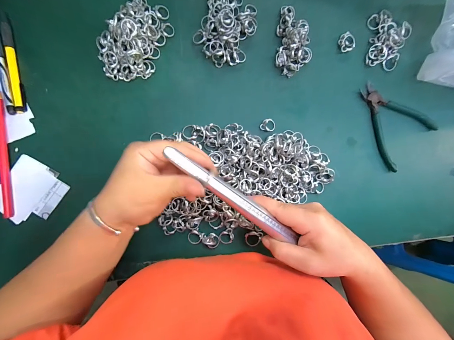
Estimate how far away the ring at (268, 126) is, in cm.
33.1
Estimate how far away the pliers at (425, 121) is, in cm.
35.9
